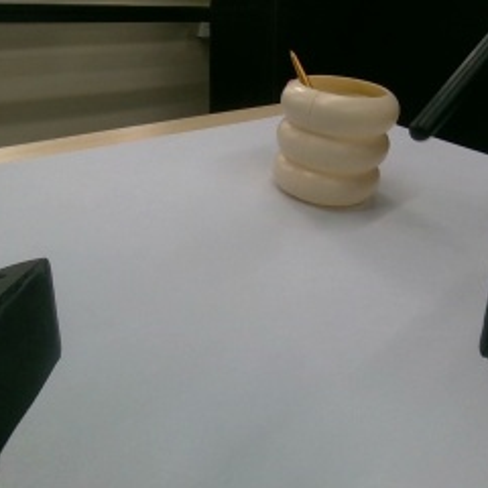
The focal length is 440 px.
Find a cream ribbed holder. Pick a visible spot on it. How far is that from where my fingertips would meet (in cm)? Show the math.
Where the fingertips would meet: pixel (263, 273), depth ≈ 11.4 cm
Cream ribbed holder: pixel (340, 116), depth ≈ 35.4 cm
Forward = object depth − fingertip depth = 35.4 − 11.4 = 24.0 cm
Right of the fingertips ≈ 8.2 cm
Down from the fingertips ≈ -11.0 cm
Straight-line distance = √(forward² + right² + down²) = √(24.0² + 8.2² + (-11.0)²) = 27.6 cm
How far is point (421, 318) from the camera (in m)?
0.281
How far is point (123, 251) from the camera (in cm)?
31.7
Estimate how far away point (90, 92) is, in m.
1.582
